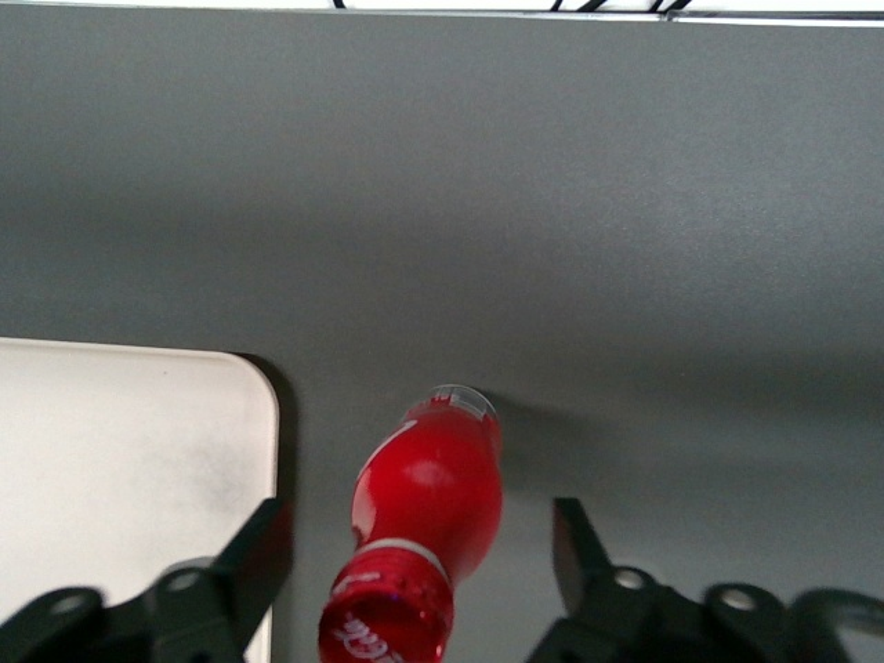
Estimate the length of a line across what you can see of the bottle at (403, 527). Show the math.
Physical size ≈ 4.4 cm
Endpoints: (352, 514), (488, 550)
Apparent size = √((488 − 352)² + (550 − 514)²) = 141 px
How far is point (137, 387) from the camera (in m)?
0.300
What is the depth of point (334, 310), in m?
0.292
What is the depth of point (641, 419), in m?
0.286
